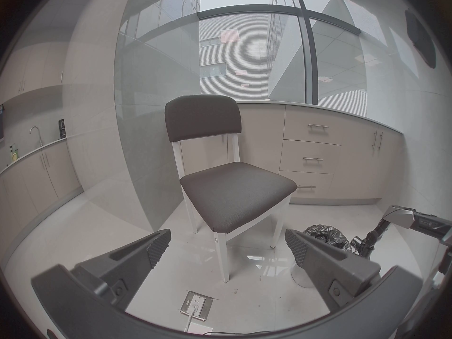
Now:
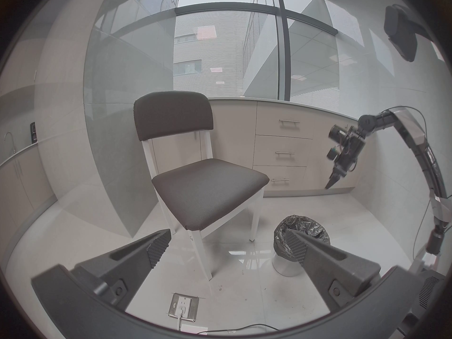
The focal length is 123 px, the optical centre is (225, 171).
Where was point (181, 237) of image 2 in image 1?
[202, 237]
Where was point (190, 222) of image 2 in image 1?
[218, 224]
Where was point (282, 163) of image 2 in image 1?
[309, 169]
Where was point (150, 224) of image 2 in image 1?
[173, 221]
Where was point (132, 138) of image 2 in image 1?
[161, 139]
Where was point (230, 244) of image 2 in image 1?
[250, 248]
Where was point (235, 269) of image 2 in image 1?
[252, 274]
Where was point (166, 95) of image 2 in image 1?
[196, 98]
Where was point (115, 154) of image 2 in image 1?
[145, 153]
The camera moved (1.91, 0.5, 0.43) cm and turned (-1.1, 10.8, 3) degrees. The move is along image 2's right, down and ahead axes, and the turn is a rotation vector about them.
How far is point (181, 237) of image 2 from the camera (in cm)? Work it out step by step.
Same point in image 1: (202, 237)
Lens distortion: too large to triangulate
Depth by eye ≈ 68.7 cm
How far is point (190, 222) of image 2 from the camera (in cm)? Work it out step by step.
Same point in image 1: (218, 224)
Lens distortion: small
Corrected for the turn = (218, 224) rotated by (1.1, -10.8, -3) degrees = (197, 224)
Disparity in x = 197 − 190 = 7 px, too small to triangulate
Depth by eye ≈ 27.4 cm
